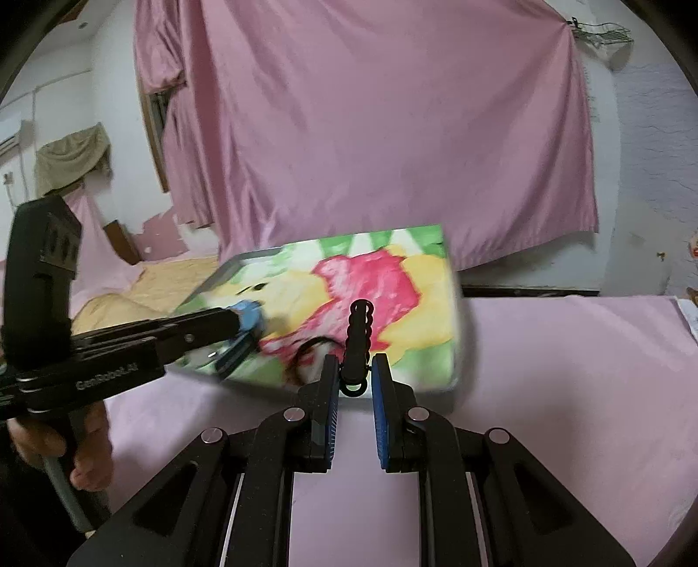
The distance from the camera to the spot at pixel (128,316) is 1047mm.
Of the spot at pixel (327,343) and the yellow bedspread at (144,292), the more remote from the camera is the yellow bedspread at (144,292).
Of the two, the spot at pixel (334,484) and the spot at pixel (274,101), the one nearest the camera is the spot at pixel (334,484).
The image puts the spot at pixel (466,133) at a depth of 725mm.
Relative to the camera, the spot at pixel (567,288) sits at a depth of 996mm.
